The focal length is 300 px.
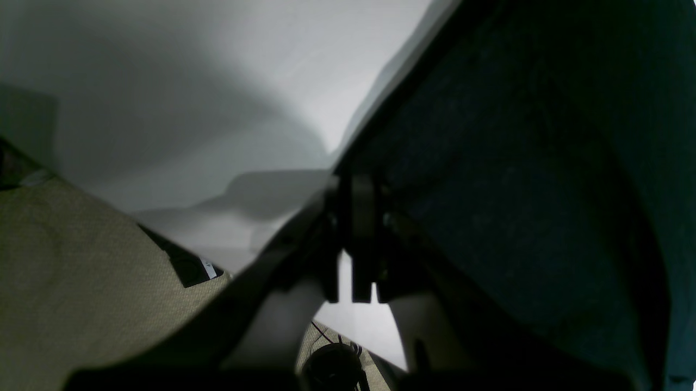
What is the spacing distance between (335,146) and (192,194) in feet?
0.20

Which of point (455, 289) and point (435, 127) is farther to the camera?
point (435, 127)

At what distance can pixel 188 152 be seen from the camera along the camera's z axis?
0.11 metres

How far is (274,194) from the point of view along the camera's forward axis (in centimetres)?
12.4

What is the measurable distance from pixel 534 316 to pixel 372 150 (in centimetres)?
14.1

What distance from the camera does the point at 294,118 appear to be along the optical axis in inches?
4.72

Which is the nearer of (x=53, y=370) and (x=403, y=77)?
(x=403, y=77)

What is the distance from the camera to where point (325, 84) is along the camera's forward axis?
0.397ft

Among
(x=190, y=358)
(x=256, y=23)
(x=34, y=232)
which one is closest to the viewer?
(x=190, y=358)

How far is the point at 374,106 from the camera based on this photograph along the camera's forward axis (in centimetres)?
12.9

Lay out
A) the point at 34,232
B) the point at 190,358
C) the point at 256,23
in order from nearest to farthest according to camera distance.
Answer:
1. the point at 190,358
2. the point at 256,23
3. the point at 34,232

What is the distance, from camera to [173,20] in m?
0.10

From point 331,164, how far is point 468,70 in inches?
2.78

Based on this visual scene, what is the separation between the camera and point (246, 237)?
0.404ft

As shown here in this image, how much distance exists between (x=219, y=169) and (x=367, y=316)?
0.10 metres

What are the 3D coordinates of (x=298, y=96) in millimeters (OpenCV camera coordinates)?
(-22, -41, 119)

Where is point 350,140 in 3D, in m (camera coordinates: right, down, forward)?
(-0.001, -0.025, 0.129)

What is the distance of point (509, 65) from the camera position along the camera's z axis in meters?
0.13

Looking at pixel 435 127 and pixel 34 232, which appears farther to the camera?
pixel 34 232

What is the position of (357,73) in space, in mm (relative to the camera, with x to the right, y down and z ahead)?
(1, -53, 124)

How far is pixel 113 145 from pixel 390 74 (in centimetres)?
11.0

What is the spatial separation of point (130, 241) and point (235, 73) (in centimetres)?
77.1

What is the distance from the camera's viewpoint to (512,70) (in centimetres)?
12.9
